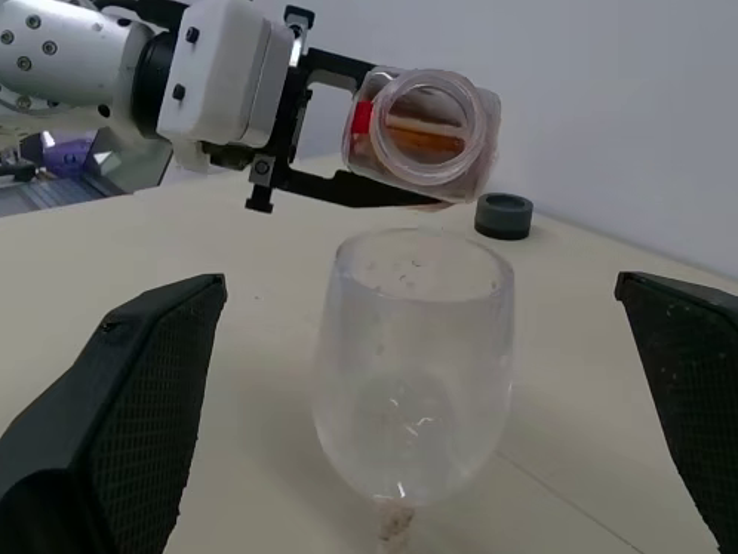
- width of the bottle in scene: 5.6 centimeters
- range to the bottle: 21.0 centimeters
